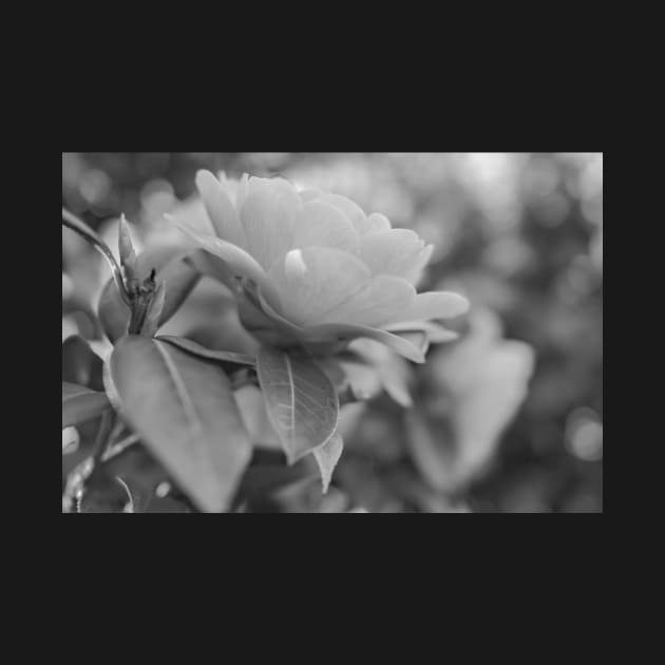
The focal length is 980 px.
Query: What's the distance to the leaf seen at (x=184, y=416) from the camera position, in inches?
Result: The leaf seen at (x=184, y=416) sits about 10.1in away.
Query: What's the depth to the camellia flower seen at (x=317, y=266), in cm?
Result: The camellia flower seen at (x=317, y=266) sits about 28.9cm away.
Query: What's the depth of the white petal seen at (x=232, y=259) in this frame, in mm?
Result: Close to 294mm.
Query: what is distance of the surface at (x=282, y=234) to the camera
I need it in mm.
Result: The depth is 297mm.
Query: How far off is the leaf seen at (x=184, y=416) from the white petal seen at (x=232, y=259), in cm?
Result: Roughly 5.8cm.
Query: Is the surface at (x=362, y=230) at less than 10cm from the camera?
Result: no
